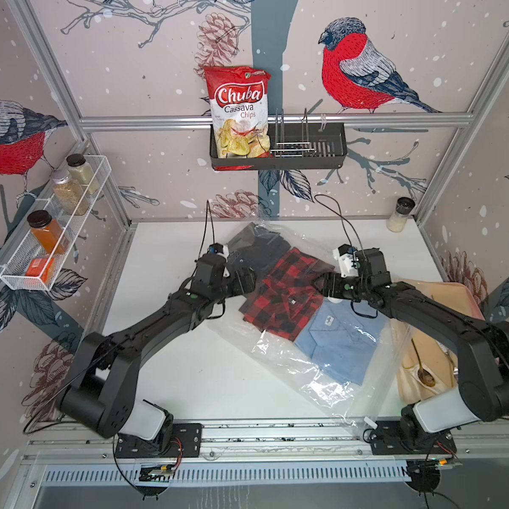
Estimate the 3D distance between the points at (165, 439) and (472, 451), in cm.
71.1
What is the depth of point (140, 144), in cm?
105.1
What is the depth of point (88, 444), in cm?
75.7
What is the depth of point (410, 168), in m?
1.135
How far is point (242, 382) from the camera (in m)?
0.837
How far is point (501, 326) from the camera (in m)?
0.479
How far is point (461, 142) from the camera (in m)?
0.997
